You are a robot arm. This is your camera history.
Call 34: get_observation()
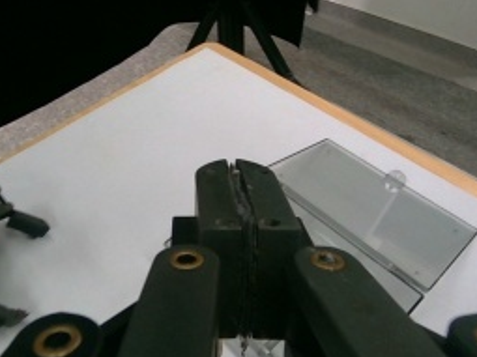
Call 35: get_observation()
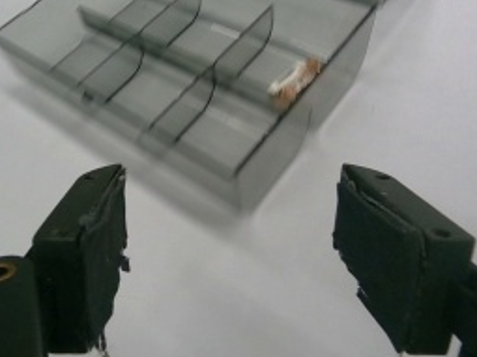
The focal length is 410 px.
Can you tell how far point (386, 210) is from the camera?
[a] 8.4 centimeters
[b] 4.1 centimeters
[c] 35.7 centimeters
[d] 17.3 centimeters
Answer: [a]
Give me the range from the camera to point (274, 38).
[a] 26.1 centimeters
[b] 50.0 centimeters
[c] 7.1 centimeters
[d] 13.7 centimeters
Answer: [a]
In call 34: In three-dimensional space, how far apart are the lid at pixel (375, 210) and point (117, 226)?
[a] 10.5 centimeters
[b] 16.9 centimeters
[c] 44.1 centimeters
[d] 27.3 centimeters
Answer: [d]
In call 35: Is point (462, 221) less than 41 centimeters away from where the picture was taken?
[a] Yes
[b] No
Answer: [a]
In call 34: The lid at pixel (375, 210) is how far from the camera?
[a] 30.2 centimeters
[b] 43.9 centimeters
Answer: [b]
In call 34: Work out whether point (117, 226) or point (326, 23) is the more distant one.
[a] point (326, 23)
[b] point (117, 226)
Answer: [a]
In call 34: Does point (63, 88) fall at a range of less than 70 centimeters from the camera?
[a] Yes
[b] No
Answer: [b]
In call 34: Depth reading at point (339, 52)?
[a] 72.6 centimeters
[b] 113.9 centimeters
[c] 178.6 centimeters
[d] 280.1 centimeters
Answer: [c]
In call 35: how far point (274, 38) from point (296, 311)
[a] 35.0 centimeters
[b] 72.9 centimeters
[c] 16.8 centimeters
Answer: [c]
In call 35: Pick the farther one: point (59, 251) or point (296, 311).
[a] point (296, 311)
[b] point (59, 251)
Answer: [a]
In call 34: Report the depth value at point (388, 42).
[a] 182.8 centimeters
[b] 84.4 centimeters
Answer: [a]
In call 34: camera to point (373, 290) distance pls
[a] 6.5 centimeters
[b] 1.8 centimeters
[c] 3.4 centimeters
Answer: [a]
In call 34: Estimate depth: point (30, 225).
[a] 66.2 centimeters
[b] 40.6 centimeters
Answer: [b]
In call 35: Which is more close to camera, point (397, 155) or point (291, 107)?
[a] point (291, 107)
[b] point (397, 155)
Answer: [a]
